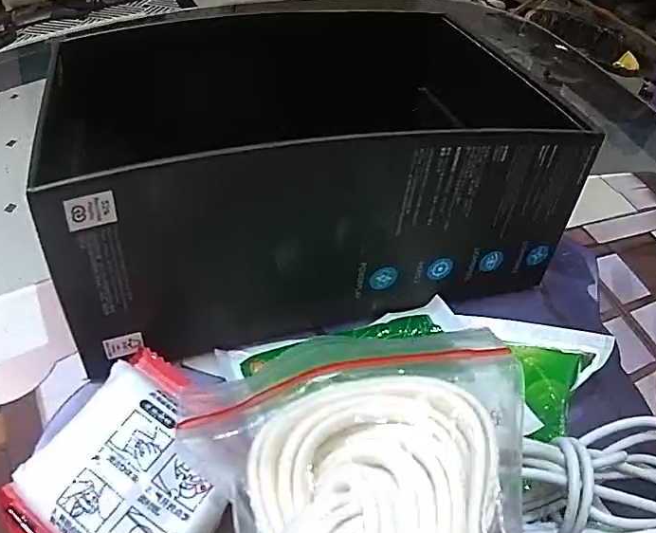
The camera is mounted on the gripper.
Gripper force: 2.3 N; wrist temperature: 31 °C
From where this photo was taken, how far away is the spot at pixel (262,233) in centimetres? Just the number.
16.3
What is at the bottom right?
It is a bundled pale grey cable.
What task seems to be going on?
Someone seems to be packing or unpacking small items with a box.
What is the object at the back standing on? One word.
Table
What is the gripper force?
The gripper force is 2.3 N.
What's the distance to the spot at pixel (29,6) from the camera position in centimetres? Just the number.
154.9
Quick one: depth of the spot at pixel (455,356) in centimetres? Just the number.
12.2
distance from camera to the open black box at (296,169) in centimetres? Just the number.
15.2
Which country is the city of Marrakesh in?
Marrakesh is in Morocco.
